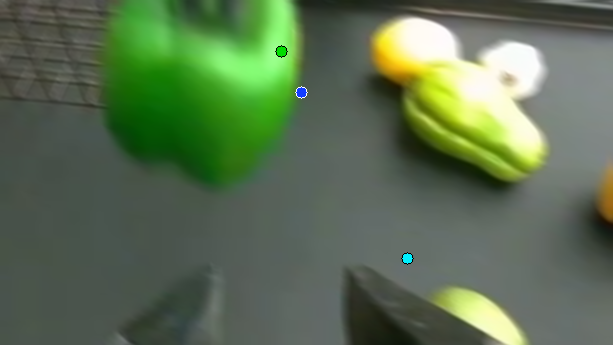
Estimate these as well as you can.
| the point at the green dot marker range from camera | 192 mm |
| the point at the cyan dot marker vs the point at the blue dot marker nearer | The point at the cyan dot marker |
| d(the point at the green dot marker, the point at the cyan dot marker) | 206 mm |
